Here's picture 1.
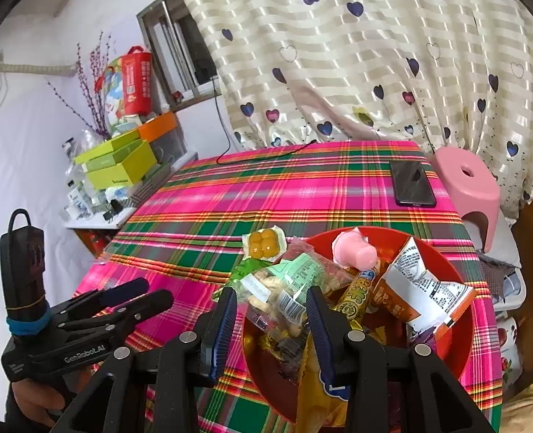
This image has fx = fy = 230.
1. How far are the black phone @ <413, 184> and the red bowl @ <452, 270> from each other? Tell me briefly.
Roughly 9.3 inches in a straight line.
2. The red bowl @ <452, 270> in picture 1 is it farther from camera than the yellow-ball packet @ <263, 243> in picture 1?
no
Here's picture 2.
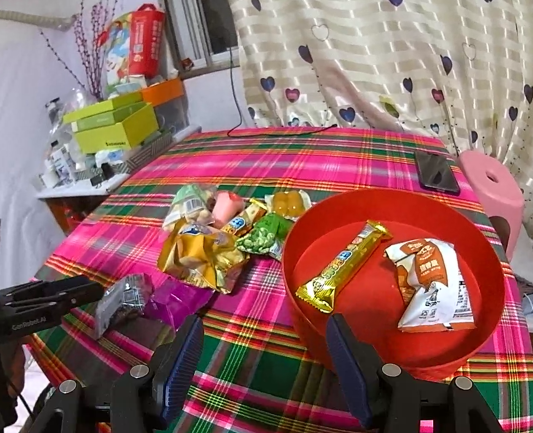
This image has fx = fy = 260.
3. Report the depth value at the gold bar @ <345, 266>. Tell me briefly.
9.0 inches, roughly.
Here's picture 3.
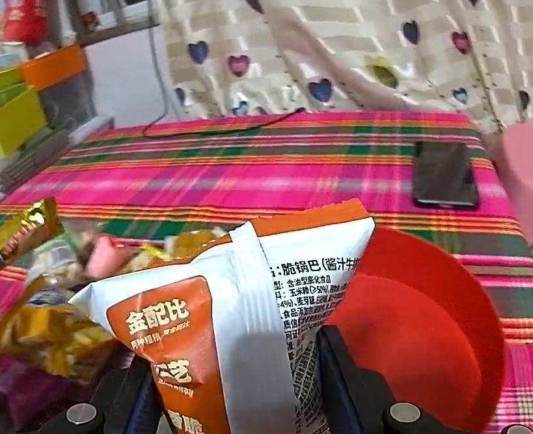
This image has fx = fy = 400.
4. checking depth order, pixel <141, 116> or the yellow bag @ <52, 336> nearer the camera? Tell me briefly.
The yellow bag @ <52, 336> sits closer.
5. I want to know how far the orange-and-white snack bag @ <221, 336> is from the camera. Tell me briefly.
Approximately 3.4 inches.
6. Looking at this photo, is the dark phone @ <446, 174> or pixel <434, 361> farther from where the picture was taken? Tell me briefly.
The dark phone @ <446, 174> is more distant.
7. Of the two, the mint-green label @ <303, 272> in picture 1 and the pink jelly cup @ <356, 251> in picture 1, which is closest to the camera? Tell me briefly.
the mint-green label
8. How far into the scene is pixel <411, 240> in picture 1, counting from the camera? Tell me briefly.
Close to 7.4 inches.
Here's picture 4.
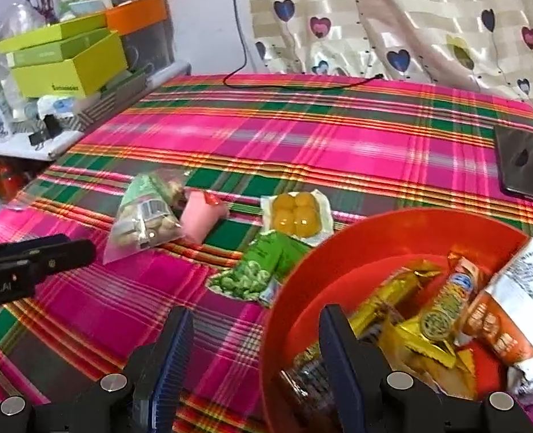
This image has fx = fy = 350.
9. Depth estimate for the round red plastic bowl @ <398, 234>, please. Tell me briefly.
Close to 9.8 inches.
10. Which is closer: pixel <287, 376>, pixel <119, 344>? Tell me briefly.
Pixel <287, 376> is closer to the camera.
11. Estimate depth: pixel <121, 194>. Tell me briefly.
That's 16.1 inches.
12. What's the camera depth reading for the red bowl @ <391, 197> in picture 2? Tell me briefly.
About 11.2 inches.
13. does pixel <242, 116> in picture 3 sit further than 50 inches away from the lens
no
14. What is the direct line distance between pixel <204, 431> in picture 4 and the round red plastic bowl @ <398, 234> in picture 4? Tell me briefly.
Roughly 7.6 inches.
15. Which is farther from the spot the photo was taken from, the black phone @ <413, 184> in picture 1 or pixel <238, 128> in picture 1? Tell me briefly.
It would be pixel <238, 128> in picture 1.
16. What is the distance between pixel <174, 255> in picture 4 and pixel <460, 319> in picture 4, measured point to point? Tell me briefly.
It's about 9.6 inches.
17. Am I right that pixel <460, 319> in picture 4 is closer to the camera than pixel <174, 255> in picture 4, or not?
yes
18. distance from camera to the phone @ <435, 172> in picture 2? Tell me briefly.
Maybe 15.8 inches.
